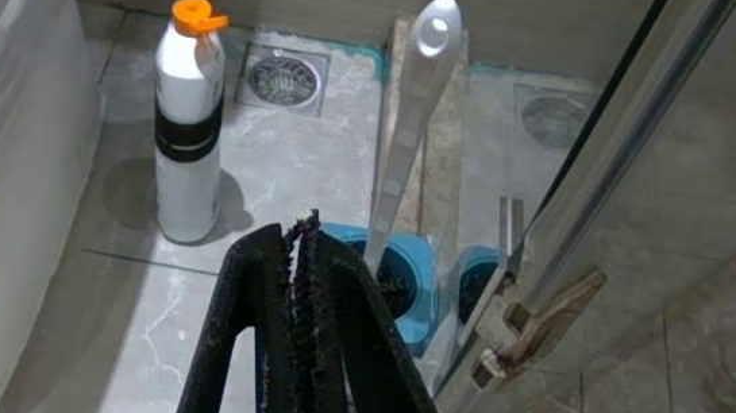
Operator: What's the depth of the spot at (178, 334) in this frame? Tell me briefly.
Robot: The camera sees the spot at (178, 334) at a depth of 72.9 cm.
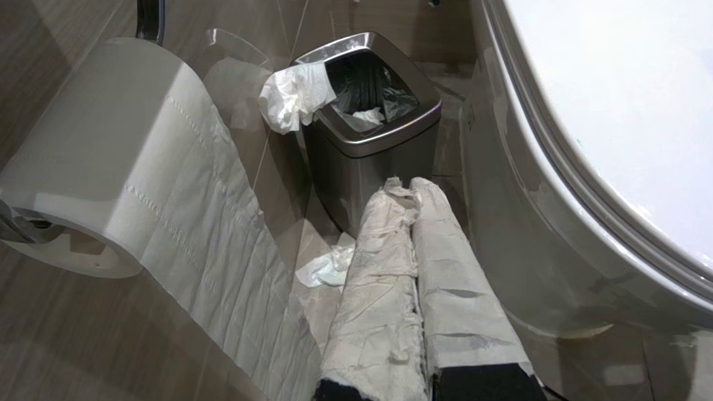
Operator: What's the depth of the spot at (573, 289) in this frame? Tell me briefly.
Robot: The camera sees the spot at (573, 289) at a depth of 46.6 cm.
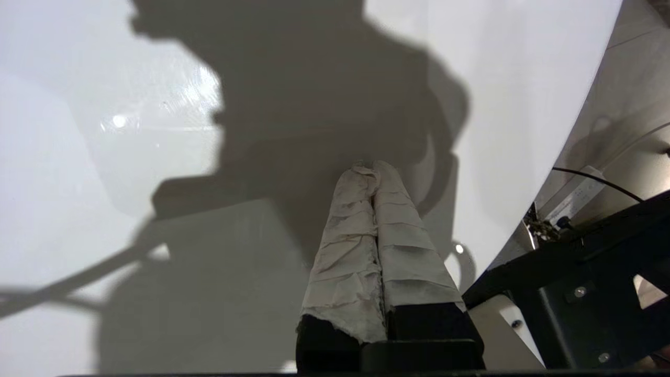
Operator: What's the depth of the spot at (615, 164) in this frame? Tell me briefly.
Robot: The camera sees the spot at (615, 164) at a depth of 91.2 cm.
